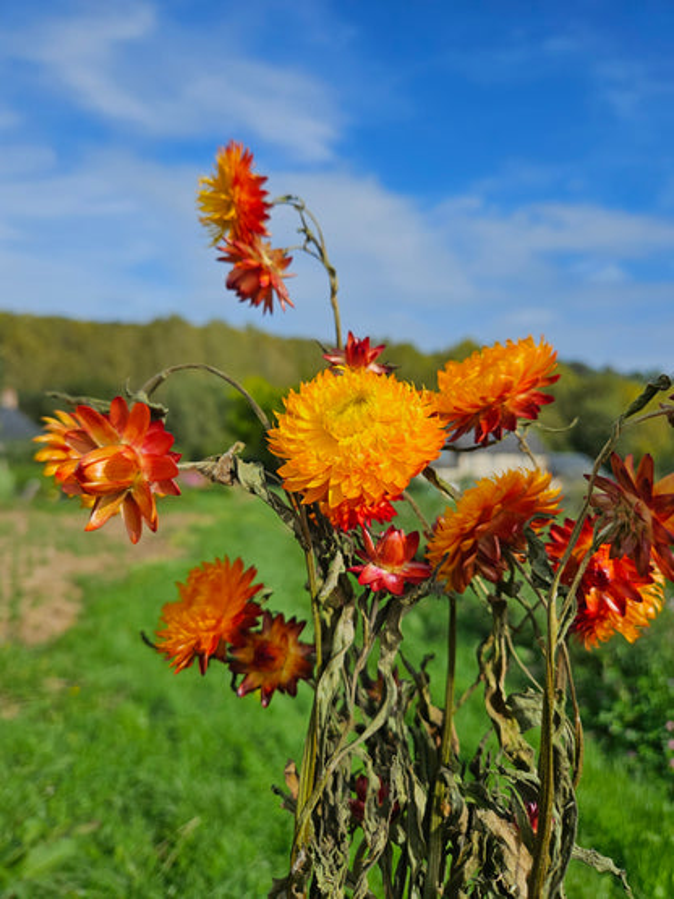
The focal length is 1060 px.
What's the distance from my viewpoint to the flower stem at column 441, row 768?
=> roughly 35.1 centimetres
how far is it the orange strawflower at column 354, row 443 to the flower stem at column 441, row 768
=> roughly 11.7 centimetres
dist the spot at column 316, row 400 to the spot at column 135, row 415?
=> roughly 5.5 centimetres
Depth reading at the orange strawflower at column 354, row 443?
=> roughly 31.4 centimetres
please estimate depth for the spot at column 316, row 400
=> roughly 32.7 centimetres
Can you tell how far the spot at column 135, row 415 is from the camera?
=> roughly 31.4 centimetres
